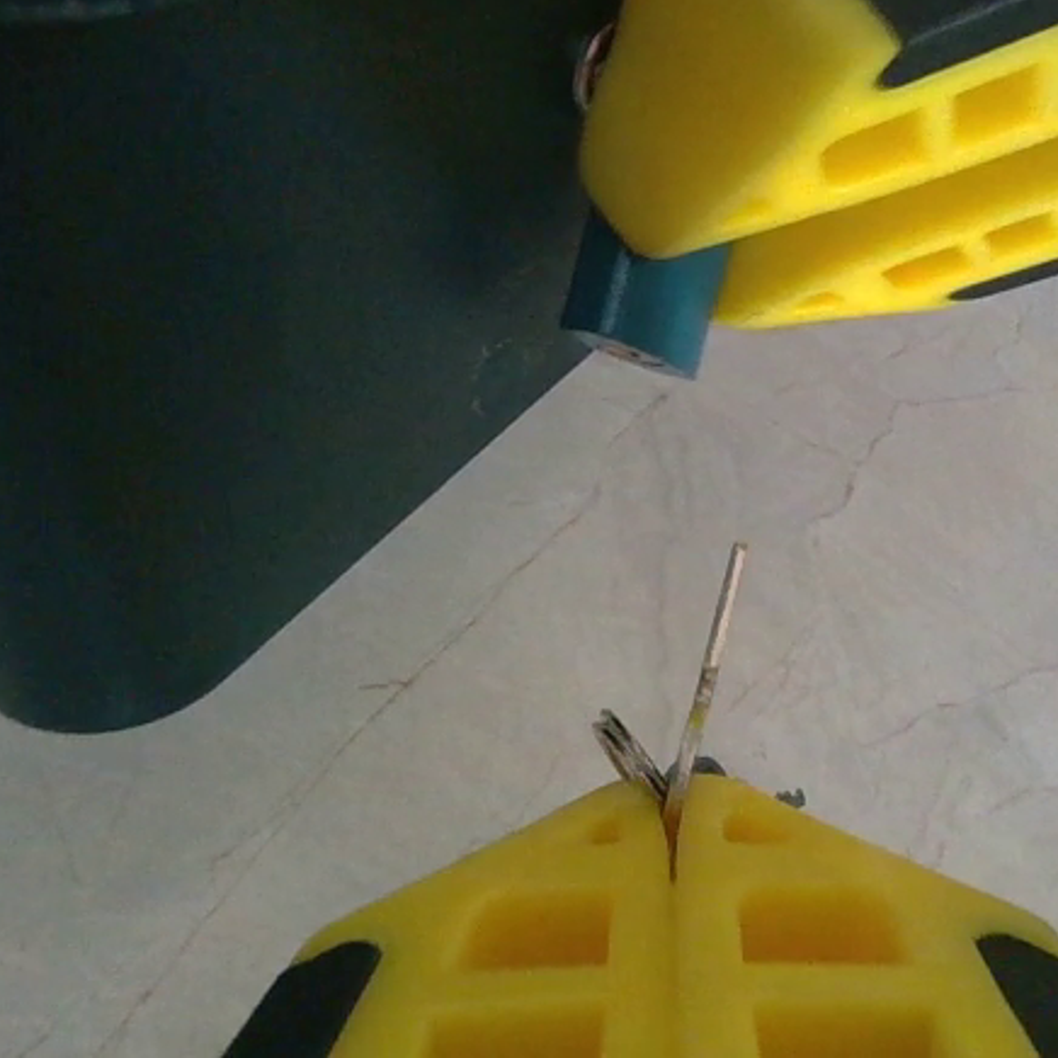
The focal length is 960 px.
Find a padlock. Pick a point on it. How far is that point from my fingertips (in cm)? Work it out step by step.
Where the fingertips would meet: at (673, 839), depth ≈ 9.3 cm
Padlock: at (646, 309), depth ≈ 10.9 cm
Ahead = object depth - fingertip depth = 10.9 - 9.3 = 1.6 cm
Right of the fingertips ≈ -0.3 cm
Down from the fingertips ≈ -5.5 cm
Straight-line distance = √(ahead² + right² + down²) = √(1.6² + (-0.3)² + (-5.5)²) = 5.7 cm
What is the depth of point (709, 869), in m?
0.073
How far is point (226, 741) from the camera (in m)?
0.137
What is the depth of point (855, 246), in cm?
11.0
